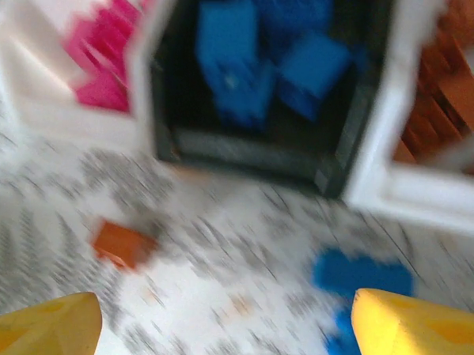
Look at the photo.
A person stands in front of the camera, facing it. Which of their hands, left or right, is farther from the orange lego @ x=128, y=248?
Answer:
left
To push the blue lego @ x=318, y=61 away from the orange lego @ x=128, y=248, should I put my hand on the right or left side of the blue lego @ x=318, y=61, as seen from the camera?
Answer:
left
